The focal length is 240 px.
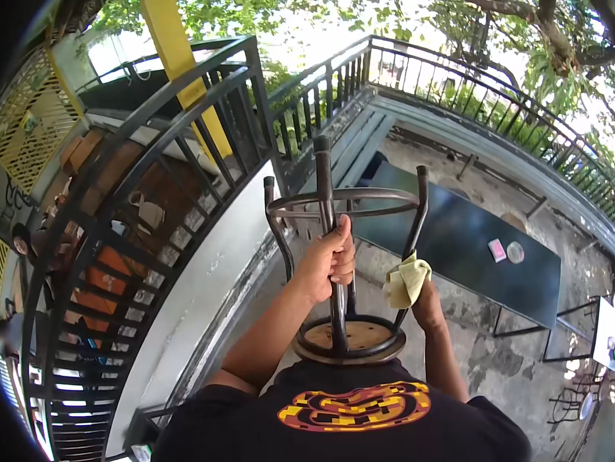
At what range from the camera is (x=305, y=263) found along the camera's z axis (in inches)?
13.37

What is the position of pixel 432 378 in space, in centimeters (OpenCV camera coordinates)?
(26.5, 32.4, 39.0)

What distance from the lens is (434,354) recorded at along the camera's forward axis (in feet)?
1.312

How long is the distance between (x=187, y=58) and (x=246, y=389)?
32.97 inches

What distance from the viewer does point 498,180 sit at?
69.41 inches

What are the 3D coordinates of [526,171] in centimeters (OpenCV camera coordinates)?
(196.5, -56.7, 139.9)

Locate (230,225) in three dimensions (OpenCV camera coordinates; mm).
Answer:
(-337, -23, 996)

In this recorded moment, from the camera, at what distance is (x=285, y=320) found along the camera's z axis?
354 millimetres

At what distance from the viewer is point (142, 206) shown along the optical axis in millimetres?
1253

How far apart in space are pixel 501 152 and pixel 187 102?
2.318 metres

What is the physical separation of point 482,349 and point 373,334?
140.9 centimetres

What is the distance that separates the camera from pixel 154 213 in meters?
1.138

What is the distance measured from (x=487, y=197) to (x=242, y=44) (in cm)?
220.8

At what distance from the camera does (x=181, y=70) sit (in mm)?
479

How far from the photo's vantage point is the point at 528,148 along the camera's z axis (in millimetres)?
1329

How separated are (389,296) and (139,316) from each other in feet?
2.905

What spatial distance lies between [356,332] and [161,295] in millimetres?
685

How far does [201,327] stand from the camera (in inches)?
44.24
